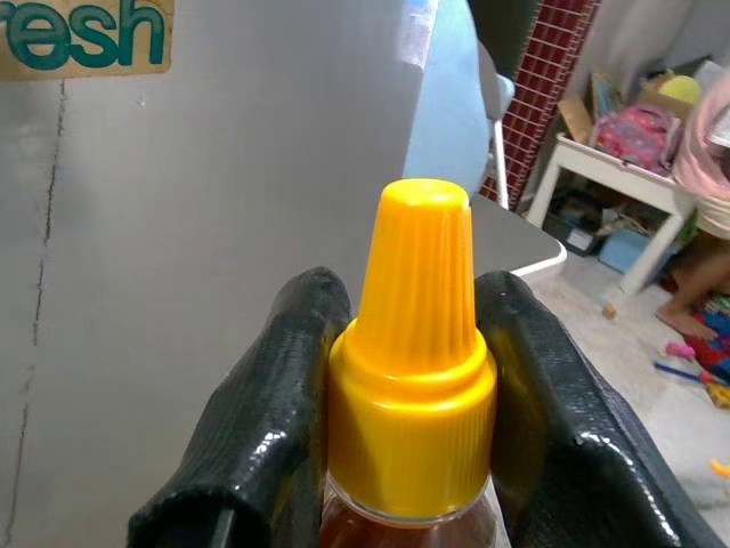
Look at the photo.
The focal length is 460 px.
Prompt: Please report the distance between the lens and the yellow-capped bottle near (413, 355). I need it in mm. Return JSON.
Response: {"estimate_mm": 66}

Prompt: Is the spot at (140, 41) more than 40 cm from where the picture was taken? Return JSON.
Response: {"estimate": false}

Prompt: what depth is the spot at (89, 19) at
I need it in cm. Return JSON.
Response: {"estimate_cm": 21.3}

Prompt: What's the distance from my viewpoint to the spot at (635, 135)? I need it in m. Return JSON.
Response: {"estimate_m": 1.380}

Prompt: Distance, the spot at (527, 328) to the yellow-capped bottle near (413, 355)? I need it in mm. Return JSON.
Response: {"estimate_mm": 21}

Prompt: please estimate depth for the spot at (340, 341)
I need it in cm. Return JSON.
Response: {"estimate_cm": 7.4}

